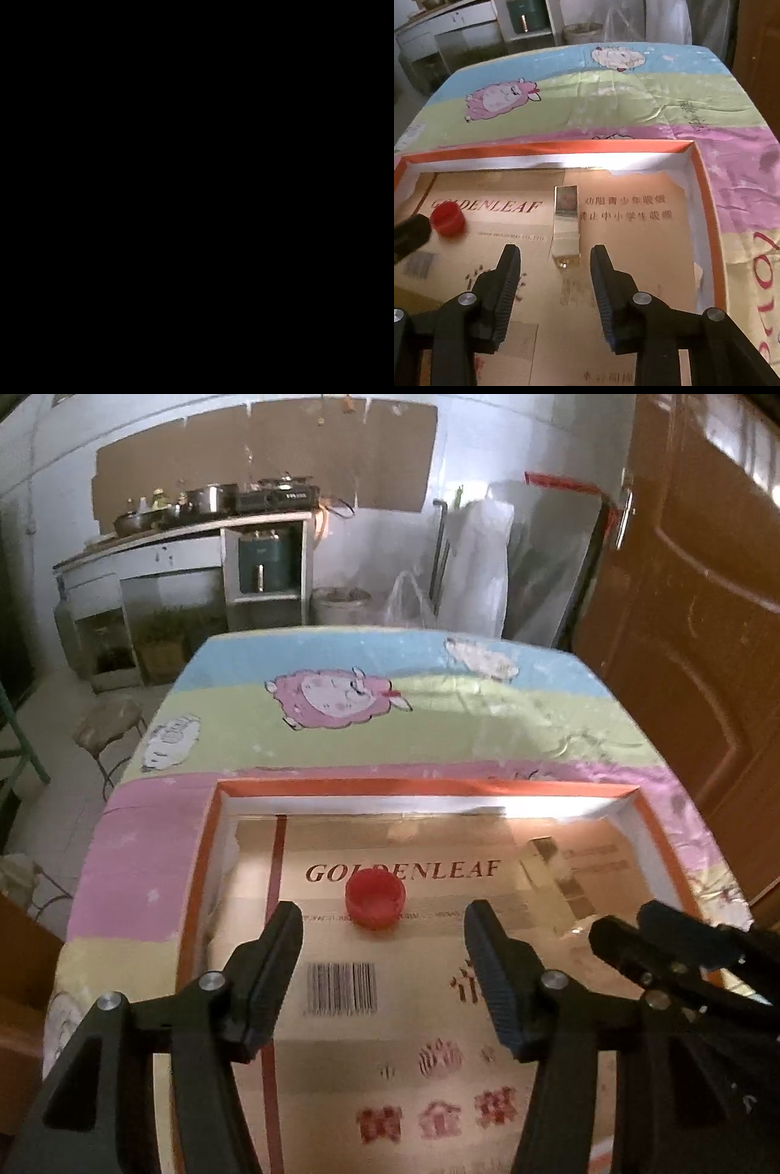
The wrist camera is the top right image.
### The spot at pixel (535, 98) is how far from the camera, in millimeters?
305 mm

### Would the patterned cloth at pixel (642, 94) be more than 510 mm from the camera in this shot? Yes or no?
no

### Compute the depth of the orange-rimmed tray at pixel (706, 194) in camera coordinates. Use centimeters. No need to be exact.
16 cm

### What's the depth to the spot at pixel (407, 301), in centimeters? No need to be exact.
15 cm

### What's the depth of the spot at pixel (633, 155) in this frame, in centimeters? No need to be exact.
20 cm

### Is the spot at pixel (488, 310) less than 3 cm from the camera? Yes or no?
no

